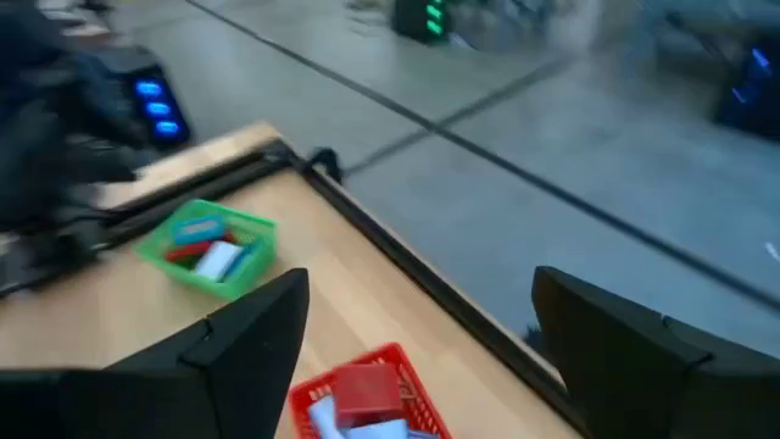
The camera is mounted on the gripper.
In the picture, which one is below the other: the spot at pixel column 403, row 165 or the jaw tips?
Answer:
The jaw tips appear below the spot at pixel column 403, row 165 in the picture.
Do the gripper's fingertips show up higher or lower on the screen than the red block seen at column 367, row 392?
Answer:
The gripper's fingertips are higher in the picture.
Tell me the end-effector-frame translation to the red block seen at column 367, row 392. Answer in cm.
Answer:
Move 2.9 centimeters to the left, 20.2 centimeters down and 16.9 centimeters forward.
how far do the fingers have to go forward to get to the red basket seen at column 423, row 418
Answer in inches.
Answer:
Estimated 6.6 inches.
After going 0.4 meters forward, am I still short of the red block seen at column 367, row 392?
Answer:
No
